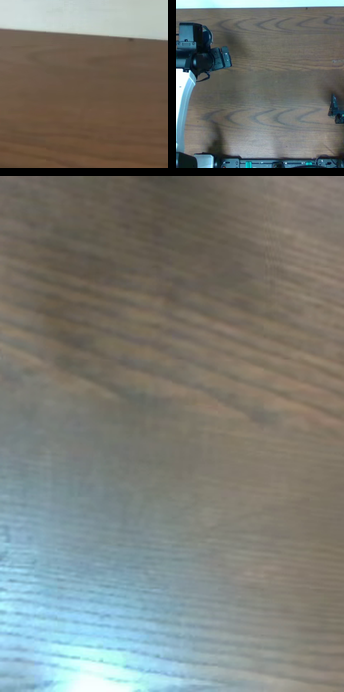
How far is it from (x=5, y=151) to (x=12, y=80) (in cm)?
15.4

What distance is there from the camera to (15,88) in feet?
1.573

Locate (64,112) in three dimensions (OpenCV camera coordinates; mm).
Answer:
(-22, 36, 420)

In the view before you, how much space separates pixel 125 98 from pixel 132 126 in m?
0.061

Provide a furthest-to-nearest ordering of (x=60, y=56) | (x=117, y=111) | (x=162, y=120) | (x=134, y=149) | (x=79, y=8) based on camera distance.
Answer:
(x=79, y=8)
(x=60, y=56)
(x=117, y=111)
(x=162, y=120)
(x=134, y=149)

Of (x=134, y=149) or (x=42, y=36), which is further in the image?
(x=42, y=36)

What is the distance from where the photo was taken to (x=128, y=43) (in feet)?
1.934

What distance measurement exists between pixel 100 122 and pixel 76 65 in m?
0.156

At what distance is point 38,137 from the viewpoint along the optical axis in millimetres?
382

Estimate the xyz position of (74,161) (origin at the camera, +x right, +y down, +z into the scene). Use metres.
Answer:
(-0.009, 0.081, 0.342)

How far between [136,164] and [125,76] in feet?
0.617

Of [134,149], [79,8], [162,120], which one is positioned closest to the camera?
[134,149]

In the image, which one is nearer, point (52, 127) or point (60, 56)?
point (52, 127)

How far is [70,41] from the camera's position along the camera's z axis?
0.609 meters

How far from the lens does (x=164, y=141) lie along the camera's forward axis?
35.1 cm

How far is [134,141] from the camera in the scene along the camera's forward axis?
35.7 cm

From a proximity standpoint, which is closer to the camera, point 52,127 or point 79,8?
point 52,127

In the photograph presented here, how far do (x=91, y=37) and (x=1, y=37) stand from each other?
162mm

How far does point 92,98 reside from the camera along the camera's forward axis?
0.441 metres

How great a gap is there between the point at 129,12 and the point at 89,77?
17.4 cm

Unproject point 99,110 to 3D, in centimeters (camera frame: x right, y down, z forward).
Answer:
(2.1, 3.4, 41.7)

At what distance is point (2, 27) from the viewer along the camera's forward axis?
0.681 meters

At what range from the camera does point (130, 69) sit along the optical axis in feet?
1.661
